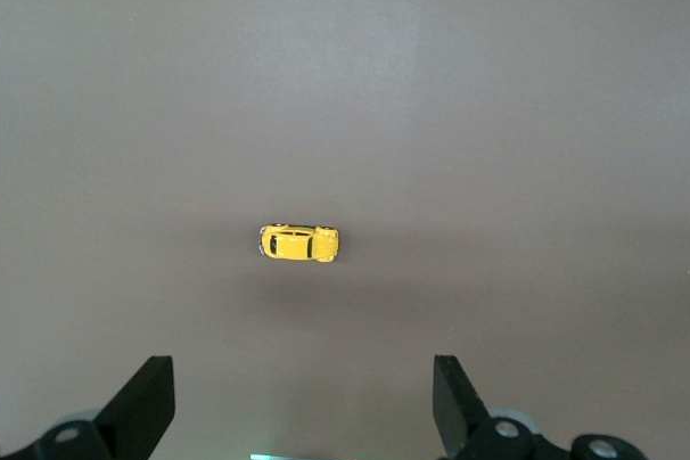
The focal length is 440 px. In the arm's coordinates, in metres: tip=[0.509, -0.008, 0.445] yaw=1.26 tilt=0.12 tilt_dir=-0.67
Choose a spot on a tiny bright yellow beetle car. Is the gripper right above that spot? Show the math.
Tiny bright yellow beetle car: pixel (298, 243)
Spot straight below the gripper: (338, 179)
Gap right in the image: about -0.053 m
Gap up in the image: about -0.079 m
Image right, in the arm's axes = (cos(yaw), sin(yaw)) = (cos(1.26), sin(1.26)) = (0.306, 0.952)
Image up, in the arm's axes = (-sin(yaw), cos(yaw)) = (-0.952, 0.306)
Move = gap right * image right + gap up * image up = -0.053 * (0.306, 0.952) + (-0.079) * (-0.952, 0.306) = (0.059, -0.075) m
New position = tip + move = (0.509, -0.008) + (0.059, -0.075) = (0.568, -0.083) m
Distance to move = sqrt(0.059^2 + (-0.075)^2) = 0.095 m
Lined up (within 0.02 m)? 0.095 >= 0.02, so no
